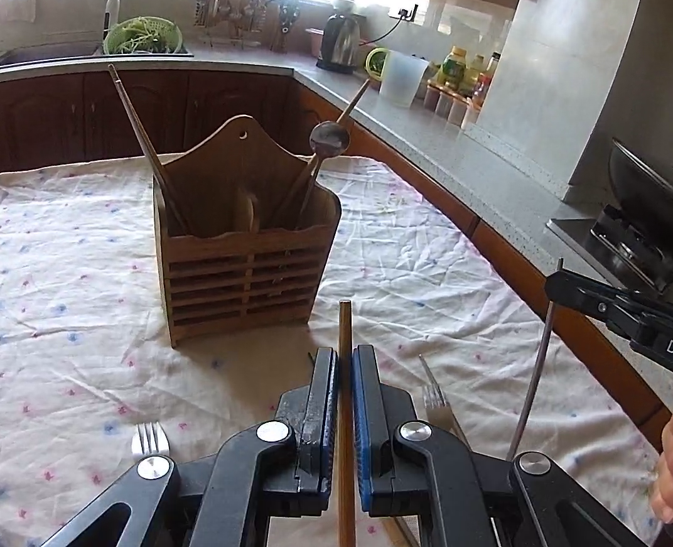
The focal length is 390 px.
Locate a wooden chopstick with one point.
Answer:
(346,476)

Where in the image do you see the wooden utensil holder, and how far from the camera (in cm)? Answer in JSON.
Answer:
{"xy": [245, 256], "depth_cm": 30.0}

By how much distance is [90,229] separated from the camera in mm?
408

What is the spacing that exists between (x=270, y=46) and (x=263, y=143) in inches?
57.79

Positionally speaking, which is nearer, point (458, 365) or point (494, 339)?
point (458, 365)

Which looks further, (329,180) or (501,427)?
(329,180)

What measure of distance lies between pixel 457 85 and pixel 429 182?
71.4cm

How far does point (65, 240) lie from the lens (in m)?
0.38

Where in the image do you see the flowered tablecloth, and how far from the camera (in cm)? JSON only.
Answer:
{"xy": [13, 287], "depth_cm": 30.5}

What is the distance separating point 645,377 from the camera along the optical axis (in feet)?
1.31

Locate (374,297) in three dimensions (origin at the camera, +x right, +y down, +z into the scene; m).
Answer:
(0.044, 0.028, 0.450)

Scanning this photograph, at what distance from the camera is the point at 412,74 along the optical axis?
104.6cm

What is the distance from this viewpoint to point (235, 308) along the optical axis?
1.092 feet

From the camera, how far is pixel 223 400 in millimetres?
298

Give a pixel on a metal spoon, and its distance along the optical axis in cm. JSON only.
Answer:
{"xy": [329, 138], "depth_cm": 32.1}

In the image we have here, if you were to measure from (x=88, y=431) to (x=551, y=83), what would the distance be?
3.499 ft

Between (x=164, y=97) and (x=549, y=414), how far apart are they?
51.24 inches

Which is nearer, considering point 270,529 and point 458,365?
point 270,529

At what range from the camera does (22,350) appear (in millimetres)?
261

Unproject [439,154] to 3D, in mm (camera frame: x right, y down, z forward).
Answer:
(217, -249, 772)

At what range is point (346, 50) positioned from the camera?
4.282 feet
